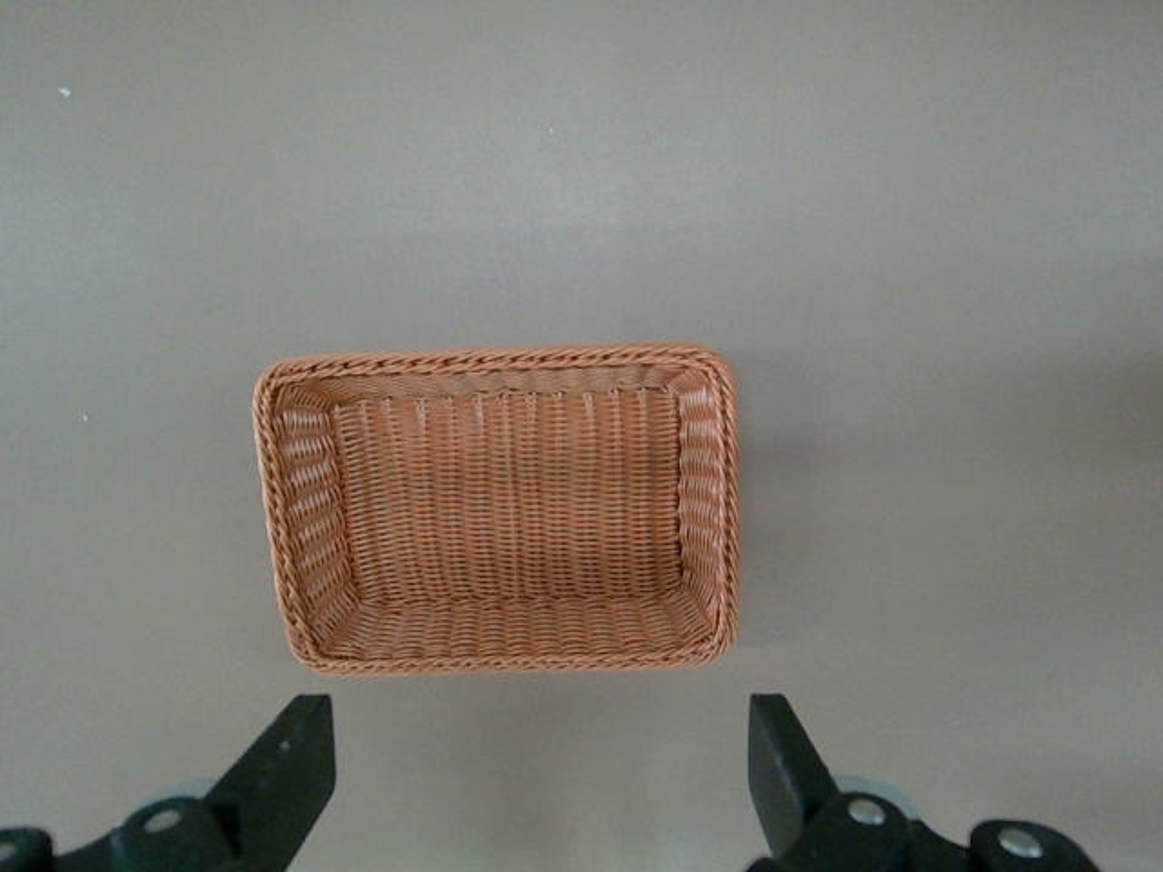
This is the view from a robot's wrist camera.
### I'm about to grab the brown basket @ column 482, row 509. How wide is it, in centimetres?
about 23.5 cm

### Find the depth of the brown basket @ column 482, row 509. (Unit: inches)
about 22.1 in

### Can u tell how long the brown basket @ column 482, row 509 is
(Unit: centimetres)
about 33.6 cm

